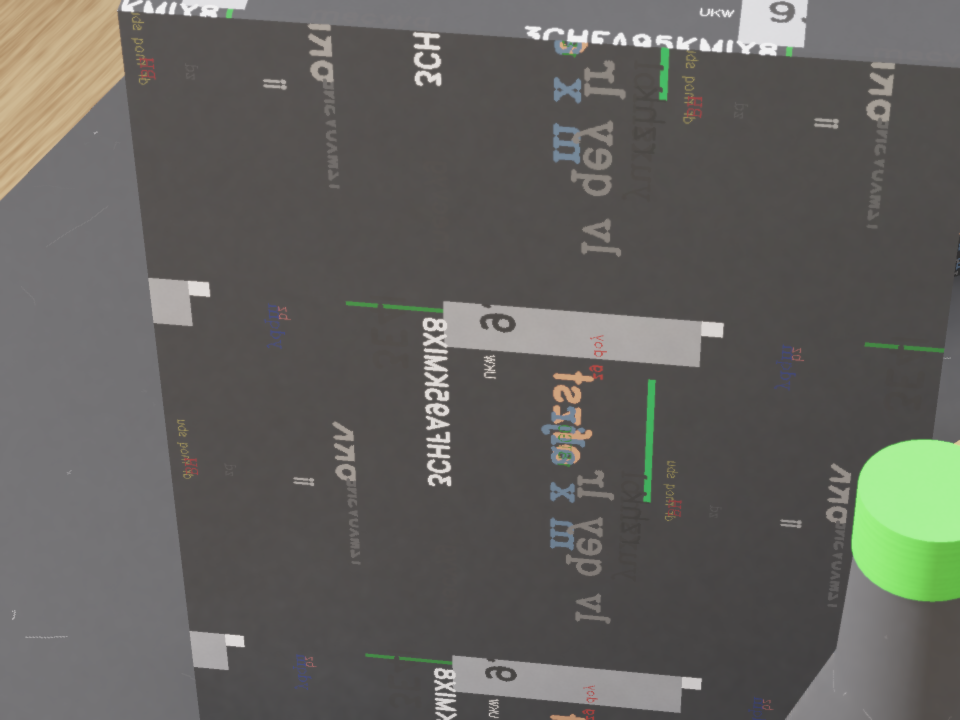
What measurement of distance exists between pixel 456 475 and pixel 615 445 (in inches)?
1.73

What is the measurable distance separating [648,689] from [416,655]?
65 mm

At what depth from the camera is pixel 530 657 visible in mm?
758

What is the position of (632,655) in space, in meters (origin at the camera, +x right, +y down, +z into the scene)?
(0.042, 0.081, 0.752)

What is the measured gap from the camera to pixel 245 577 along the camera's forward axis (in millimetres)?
752

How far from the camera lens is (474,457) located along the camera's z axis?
2.332ft

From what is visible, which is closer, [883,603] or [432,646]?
[883,603]

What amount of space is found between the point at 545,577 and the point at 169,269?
0.14m

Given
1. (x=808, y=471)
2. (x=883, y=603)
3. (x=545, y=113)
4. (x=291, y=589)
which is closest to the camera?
(x=883, y=603)

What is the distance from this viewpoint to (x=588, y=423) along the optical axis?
698 mm

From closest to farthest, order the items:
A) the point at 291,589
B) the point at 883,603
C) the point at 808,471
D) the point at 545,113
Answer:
the point at 883,603 → the point at 545,113 → the point at 808,471 → the point at 291,589

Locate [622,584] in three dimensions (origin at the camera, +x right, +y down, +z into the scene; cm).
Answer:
(3.8, 6.0, 73.4)

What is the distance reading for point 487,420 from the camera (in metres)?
0.70

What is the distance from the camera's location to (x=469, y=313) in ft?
2.23

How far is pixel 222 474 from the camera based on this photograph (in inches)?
28.63

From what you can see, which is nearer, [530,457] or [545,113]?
[545,113]

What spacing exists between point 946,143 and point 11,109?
6.986 ft

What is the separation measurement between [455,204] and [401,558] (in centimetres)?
12.3

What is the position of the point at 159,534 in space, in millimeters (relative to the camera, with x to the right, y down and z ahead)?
(-102, 56, 882)

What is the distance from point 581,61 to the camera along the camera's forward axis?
0.62 metres

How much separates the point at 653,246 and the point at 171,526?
10.98 inches

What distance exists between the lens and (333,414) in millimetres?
707
